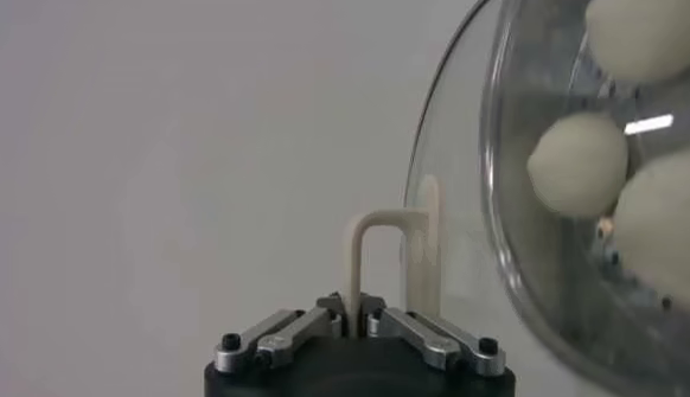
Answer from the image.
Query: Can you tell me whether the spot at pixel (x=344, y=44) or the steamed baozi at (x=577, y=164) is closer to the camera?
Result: Comparing the spot at pixel (x=344, y=44) and the steamed baozi at (x=577, y=164), the smaller distance from the camera belongs to the steamed baozi at (x=577, y=164).
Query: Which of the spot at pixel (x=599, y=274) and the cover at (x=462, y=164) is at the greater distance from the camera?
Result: When the spot at pixel (x=599, y=274) and the cover at (x=462, y=164) are compared by camera distance, the farther is the cover at (x=462, y=164).
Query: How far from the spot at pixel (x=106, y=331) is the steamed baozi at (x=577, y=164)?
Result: The distance of the steamed baozi at (x=577, y=164) from the spot at pixel (x=106, y=331) is about 565 mm.
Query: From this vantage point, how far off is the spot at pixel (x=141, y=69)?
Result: Along the camera's viewing axis, the spot at pixel (x=141, y=69) is 510 mm out.
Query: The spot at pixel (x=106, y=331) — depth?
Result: The distance between the lens and the spot at pixel (x=106, y=331) is 499 mm.
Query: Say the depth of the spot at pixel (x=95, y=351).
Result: Seen from the camera, the spot at pixel (x=95, y=351) lies at a depth of 497 mm.
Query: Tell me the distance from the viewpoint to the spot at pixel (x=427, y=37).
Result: The spot at pixel (x=427, y=37) has a depth from the camera of 528 mm.
